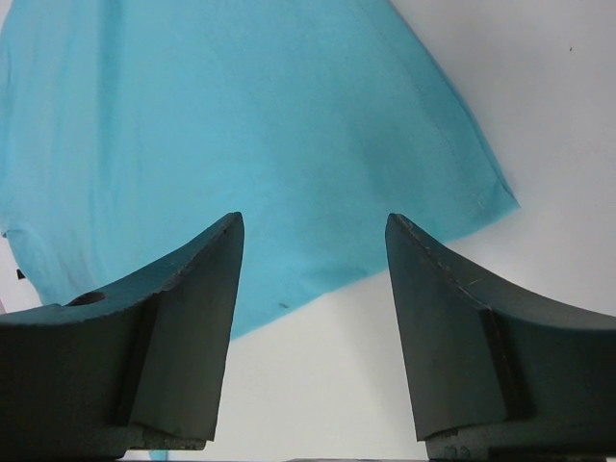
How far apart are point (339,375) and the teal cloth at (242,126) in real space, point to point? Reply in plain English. The segment joining point (339,375) and the teal cloth at (242,126) has a length of 0.191 meters.
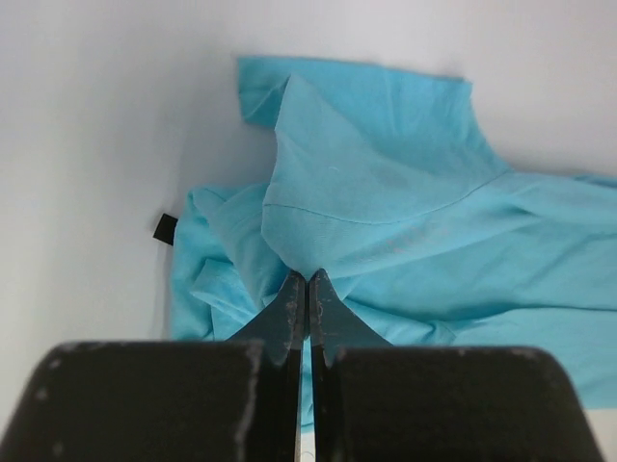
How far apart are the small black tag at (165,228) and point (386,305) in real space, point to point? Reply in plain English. The segment joining the small black tag at (165,228) and point (386,305) has a length of 0.155 meters.
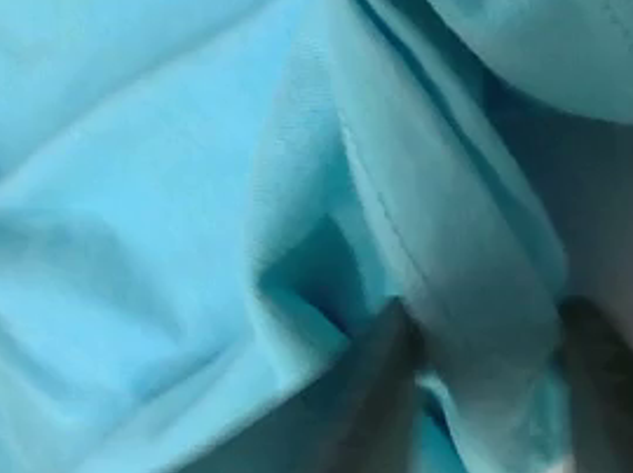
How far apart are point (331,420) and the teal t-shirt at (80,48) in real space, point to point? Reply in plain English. The segment joining point (331,420) and the teal t-shirt at (80,48) has a length of 0.173 meters.
